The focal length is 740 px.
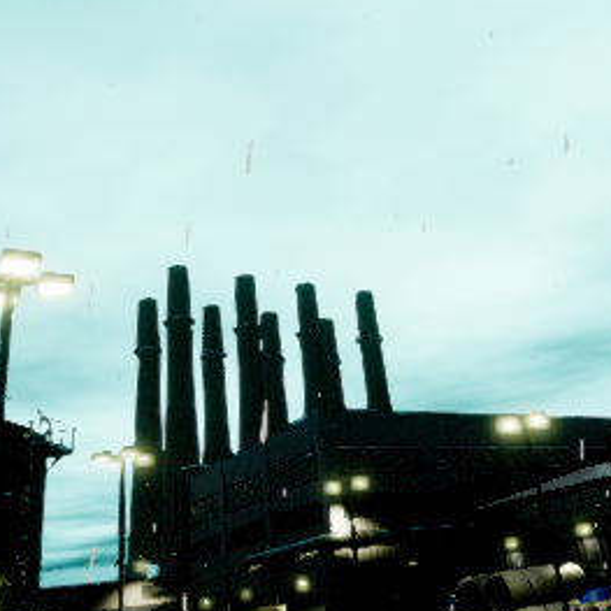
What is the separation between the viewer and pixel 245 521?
59.1m

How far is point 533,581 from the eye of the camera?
38886 mm

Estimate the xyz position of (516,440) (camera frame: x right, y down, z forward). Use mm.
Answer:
(16954, 10584, 59203)

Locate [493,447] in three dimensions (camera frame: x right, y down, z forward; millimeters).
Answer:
(14705, 10819, 57717)

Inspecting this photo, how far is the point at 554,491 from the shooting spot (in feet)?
147

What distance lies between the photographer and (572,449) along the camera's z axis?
61.7 m

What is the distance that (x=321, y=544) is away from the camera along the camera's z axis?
47.0m

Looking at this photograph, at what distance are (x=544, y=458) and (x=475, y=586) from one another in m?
21.2

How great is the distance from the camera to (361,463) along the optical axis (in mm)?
51404

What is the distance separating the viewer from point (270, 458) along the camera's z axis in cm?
5660

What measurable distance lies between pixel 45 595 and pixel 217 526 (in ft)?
99.6

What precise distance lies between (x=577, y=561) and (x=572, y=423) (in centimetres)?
2127

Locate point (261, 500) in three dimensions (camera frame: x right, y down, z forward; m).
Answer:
(-3.00, 14.37, 57.17)

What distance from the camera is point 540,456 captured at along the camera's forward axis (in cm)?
6002

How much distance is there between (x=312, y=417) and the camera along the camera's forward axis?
171 ft

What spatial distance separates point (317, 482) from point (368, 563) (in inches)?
234
